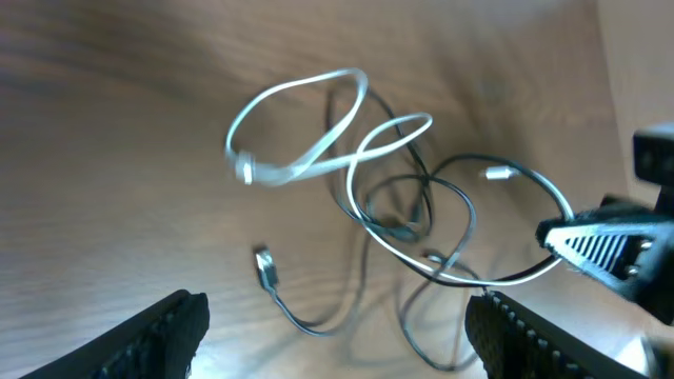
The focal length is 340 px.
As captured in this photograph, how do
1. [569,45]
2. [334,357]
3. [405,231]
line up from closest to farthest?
[334,357] → [405,231] → [569,45]

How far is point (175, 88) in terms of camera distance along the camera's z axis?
9.73 inches

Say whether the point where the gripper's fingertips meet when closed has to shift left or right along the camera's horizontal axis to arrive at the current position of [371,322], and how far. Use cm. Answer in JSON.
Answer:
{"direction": "right", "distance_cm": 3.1}

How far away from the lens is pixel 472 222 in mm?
431

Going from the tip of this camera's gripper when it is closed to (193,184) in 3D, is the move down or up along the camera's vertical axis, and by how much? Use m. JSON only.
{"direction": "up", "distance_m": 0.038}

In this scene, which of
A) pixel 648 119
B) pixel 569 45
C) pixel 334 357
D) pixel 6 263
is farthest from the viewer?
pixel 648 119

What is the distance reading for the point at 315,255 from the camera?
299mm

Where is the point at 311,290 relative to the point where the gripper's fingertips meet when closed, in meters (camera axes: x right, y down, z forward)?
(-0.023, 0.052, 0.198)

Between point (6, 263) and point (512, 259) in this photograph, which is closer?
point (6, 263)

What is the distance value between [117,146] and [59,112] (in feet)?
0.117

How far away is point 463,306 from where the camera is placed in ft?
1.329

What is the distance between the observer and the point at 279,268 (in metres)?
0.278

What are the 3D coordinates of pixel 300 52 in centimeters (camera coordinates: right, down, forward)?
(-3.6, -12.6, 31.3)

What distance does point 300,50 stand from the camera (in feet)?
1.027

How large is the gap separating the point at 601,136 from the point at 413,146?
0.593 metres

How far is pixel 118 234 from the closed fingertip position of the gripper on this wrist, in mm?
187

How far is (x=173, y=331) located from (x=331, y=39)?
31.2cm

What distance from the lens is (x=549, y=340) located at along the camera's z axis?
0.067 metres

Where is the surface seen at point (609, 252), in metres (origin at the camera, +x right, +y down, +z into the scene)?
(0.197, 0.045, 0.248)

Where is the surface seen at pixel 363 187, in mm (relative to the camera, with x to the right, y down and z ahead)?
(24, -2, 337)

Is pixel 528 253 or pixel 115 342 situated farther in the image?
pixel 528 253

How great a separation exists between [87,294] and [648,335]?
3.376 feet

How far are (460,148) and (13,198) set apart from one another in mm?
421

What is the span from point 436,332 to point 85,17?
1.352ft

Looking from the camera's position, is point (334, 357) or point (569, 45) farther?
point (569, 45)

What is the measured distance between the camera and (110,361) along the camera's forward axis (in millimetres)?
61

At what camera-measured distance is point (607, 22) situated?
790 mm
